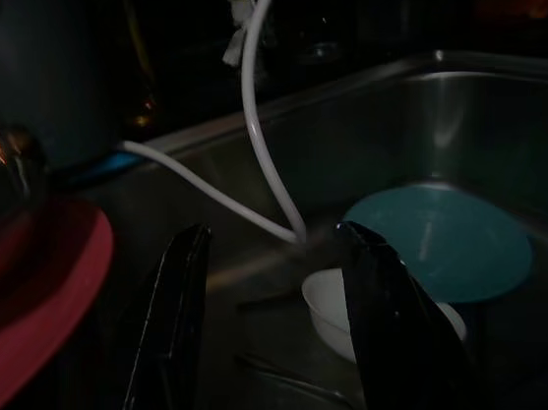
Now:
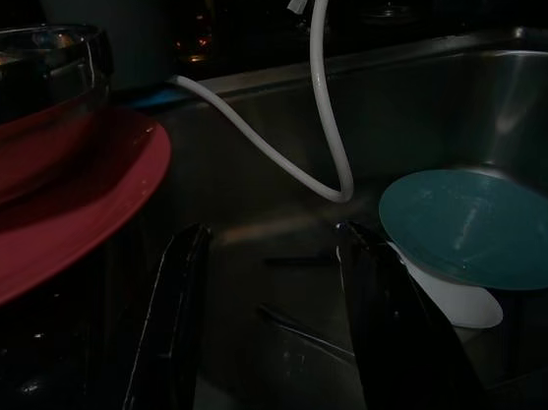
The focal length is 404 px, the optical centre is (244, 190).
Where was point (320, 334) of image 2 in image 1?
[299, 375]
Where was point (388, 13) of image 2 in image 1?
[319, 51]
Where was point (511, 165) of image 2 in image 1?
[455, 176]
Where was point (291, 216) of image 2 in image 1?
[257, 257]
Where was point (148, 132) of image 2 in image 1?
[90, 220]
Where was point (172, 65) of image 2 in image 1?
[116, 133]
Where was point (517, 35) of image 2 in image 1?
[438, 58]
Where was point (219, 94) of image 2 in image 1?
[169, 152]
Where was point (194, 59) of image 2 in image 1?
[139, 121]
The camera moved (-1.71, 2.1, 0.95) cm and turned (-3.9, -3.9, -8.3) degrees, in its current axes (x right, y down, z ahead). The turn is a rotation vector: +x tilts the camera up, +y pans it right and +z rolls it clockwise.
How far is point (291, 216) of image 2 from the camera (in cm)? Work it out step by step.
Match in image 1: (257, 257)
Lens distortion: small
Without the rotation = (257, 257) rotated by (3.9, 3.9, 8.3) degrees = (277, 232)
Parallax in y = 232 - 216 = 16 px
Pixels from centre = 232 - 190 = 42 px
Depth = (focal length * move down - pixels from centre * move ahead) / parallax = (404 * 2.1 - 42 * 0.95) / 16 = (848.4 - 39.9) / 16 = 808.5 / 16 = 50.5 cm
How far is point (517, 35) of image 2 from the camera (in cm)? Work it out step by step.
Match in image 1: (438, 58)
Lens distortion: small
Without the rotation = (438, 58) rotated by (3.9, 3.9, 8.3) degrees = (498, 55)
Parallax in y = 55 - 35 = 20 px
Pixels from centre = 55 - 190 = -135 px
Depth = (focal length * move down - pixels from centre * move ahead) / parallax = (404 * 2.1 - (-135) * 0.95) / 20 = (848.4 - (-128.25)) / 20 = 976.65 / 20 = 48.8 cm
